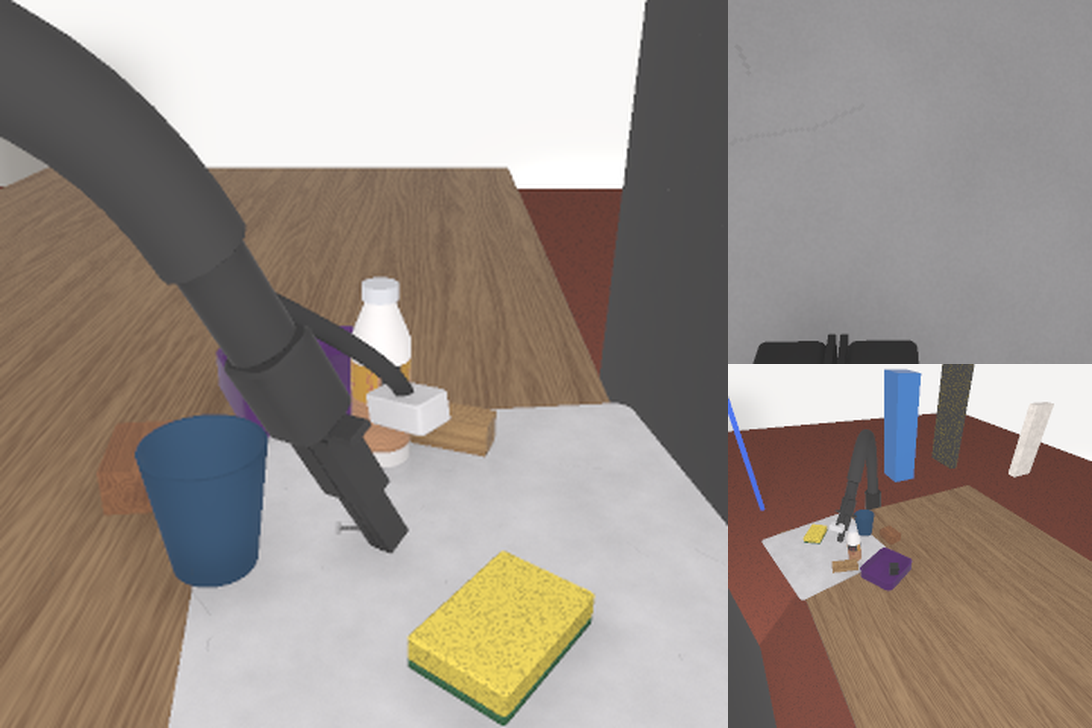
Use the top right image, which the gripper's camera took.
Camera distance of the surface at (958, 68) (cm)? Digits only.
9.4

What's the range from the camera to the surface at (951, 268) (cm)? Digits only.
9.2

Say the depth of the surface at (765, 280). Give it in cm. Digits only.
8.5

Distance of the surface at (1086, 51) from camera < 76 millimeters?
no

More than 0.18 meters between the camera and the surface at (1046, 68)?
no

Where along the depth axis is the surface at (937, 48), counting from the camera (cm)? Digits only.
9.3

